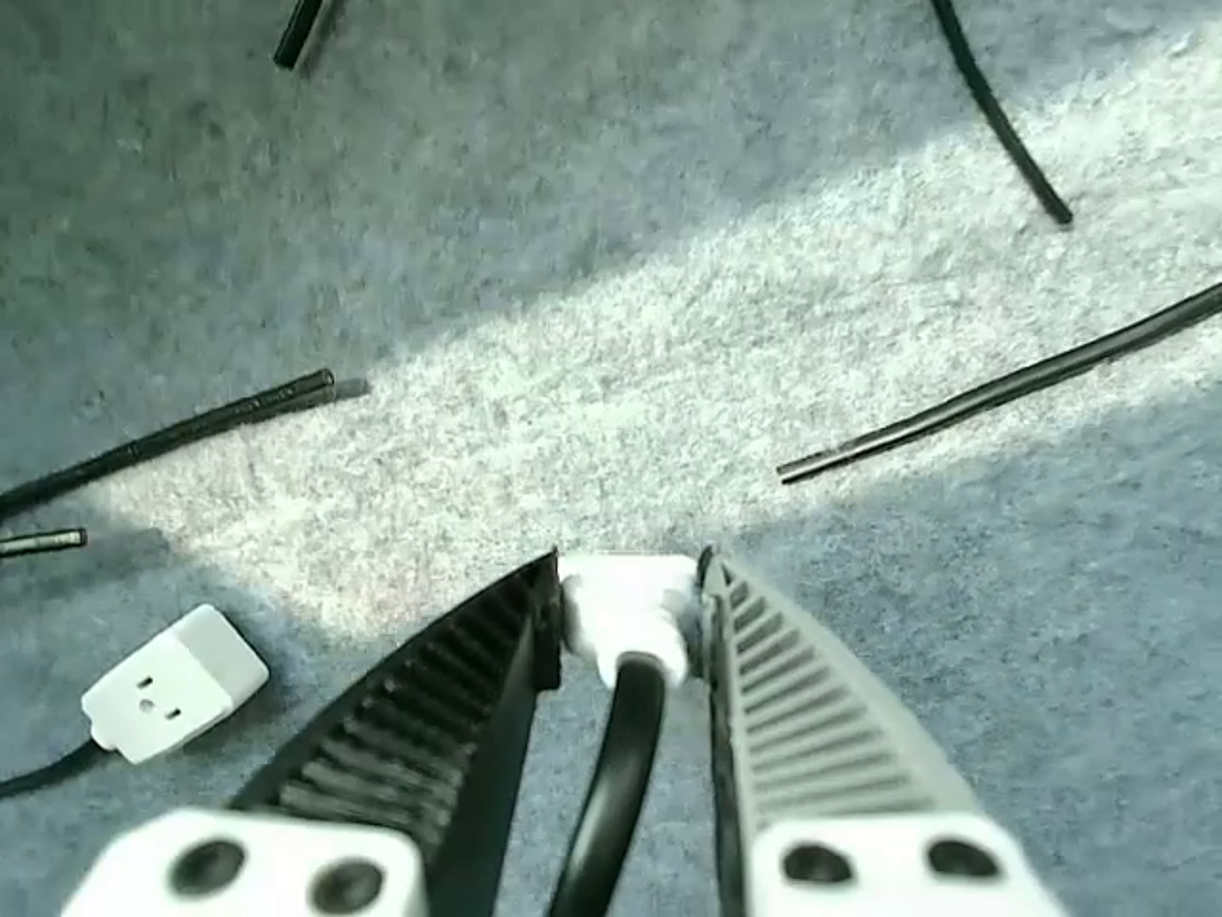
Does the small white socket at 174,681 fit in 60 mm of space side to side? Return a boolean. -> True
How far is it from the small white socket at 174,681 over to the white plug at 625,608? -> Around 169 mm
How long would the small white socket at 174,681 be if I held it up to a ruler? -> Around 50 mm
